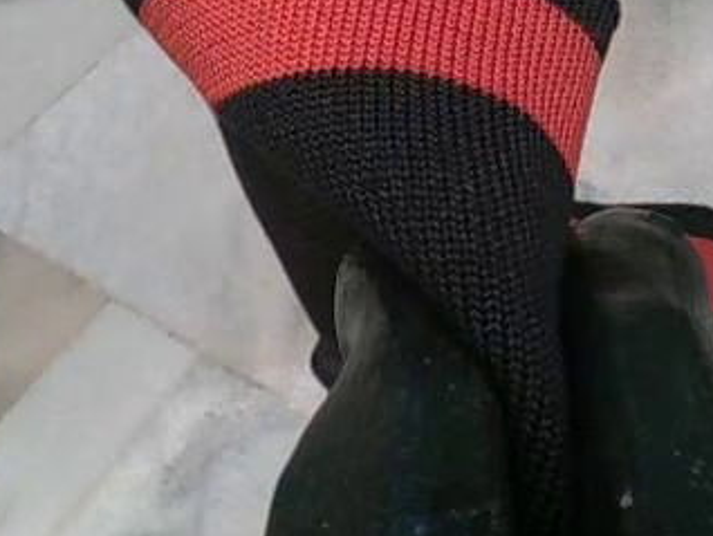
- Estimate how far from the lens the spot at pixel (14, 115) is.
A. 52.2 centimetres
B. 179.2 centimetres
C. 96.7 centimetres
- C. 96.7 centimetres
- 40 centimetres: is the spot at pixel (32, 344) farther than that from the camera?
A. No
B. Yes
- B. Yes
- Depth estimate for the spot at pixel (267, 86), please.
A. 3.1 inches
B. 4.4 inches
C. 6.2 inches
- A. 3.1 inches
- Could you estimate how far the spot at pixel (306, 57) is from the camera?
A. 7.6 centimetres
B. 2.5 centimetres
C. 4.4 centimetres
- A. 7.6 centimetres
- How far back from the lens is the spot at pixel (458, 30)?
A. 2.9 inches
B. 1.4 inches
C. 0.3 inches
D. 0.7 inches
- A. 2.9 inches
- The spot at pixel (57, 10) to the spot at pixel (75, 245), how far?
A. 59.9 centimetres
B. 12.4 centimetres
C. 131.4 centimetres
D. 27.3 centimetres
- D. 27.3 centimetres
